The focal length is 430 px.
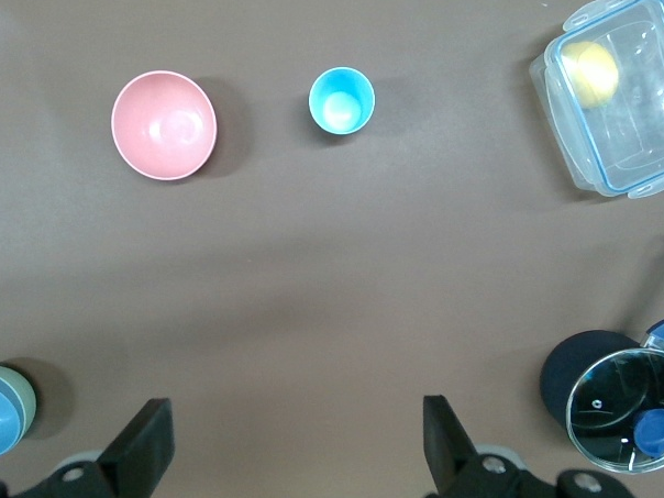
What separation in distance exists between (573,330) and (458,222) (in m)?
0.231

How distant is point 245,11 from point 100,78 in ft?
0.718

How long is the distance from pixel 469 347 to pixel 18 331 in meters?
0.680

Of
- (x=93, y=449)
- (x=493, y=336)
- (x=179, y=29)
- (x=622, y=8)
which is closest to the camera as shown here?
(x=622, y=8)

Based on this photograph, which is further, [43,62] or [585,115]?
[43,62]

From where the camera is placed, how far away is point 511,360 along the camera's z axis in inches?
24.44

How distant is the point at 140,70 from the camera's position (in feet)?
1.867

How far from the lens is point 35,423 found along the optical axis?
0.662m

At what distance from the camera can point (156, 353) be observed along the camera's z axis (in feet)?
2.091

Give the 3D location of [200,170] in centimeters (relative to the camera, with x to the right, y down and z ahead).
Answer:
(-18.3, -10.9, 58.9)

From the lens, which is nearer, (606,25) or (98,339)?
(606,25)

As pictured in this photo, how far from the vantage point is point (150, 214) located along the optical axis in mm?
602

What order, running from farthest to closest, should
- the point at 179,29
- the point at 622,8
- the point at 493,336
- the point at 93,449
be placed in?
1. the point at 93,449
2. the point at 493,336
3. the point at 179,29
4. the point at 622,8

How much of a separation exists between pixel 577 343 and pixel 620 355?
0.065 m

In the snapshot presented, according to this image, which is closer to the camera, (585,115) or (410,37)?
(585,115)

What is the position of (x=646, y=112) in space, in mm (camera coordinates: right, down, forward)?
(381, -165, 513)

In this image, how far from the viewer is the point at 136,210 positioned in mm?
602

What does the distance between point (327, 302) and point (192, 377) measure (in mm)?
237

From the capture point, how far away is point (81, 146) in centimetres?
58.9

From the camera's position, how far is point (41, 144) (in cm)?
59.0

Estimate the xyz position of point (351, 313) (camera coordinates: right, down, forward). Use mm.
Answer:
(28, 94, 616)

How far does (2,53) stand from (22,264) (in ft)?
0.967

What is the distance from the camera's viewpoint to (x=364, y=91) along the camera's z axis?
1.754 ft
